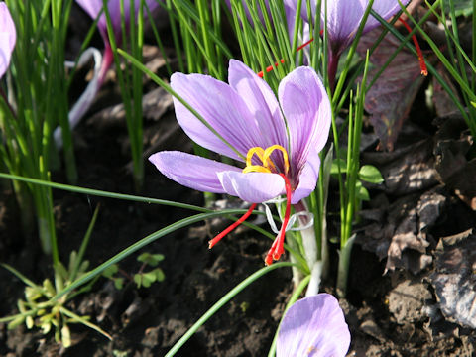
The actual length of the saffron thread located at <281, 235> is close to three centimetres.
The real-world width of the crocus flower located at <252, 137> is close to seven centimetres.
